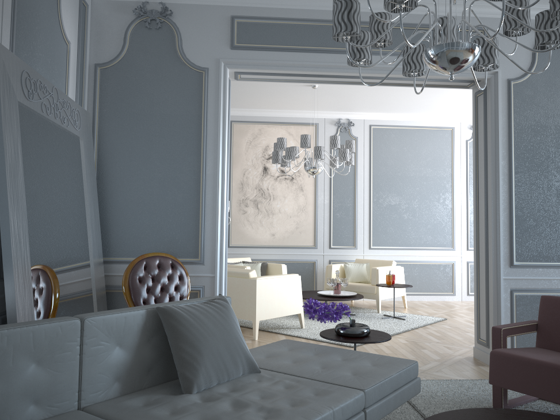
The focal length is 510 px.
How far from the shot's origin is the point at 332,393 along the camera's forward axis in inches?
77.1

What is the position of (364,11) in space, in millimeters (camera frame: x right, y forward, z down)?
(638, 3855, -1507)

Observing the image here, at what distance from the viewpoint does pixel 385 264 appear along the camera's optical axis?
6.84 metres

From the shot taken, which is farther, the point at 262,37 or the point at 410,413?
the point at 262,37

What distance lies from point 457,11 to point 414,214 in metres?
4.03

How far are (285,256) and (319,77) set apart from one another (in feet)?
12.5

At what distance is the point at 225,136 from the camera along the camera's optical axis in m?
3.74

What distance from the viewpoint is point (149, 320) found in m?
2.02

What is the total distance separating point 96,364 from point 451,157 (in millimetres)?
6764

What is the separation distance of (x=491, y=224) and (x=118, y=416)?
3.12 m

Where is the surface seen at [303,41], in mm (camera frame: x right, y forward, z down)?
(177, 3808, -1264)

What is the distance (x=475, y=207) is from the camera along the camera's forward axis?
4.12 meters

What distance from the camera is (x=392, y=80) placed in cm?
395

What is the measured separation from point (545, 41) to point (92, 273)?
2841 millimetres

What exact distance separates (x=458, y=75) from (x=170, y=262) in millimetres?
2564

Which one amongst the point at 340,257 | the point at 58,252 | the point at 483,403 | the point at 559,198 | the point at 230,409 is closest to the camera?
the point at 230,409

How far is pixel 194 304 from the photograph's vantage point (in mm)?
2229

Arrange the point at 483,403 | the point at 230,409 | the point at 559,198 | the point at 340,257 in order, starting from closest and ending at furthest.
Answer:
the point at 230,409 → the point at 483,403 → the point at 559,198 → the point at 340,257

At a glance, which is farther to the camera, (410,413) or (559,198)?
(559,198)

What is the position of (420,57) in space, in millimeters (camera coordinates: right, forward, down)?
(695, 2516, -753)

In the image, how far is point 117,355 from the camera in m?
1.91

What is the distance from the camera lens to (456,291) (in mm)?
7557

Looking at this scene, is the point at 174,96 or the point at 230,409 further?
the point at 174,96
